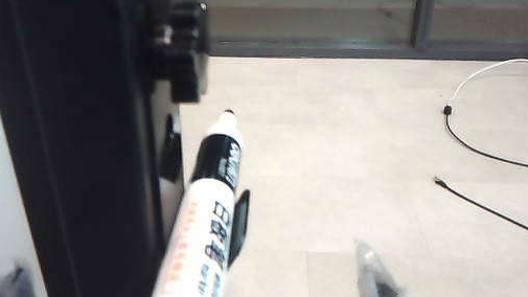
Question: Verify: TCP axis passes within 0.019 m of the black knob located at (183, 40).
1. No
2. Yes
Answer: 1

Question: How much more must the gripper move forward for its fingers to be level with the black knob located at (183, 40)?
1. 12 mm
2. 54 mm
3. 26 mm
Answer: 3

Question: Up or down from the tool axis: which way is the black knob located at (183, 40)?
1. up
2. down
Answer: 1

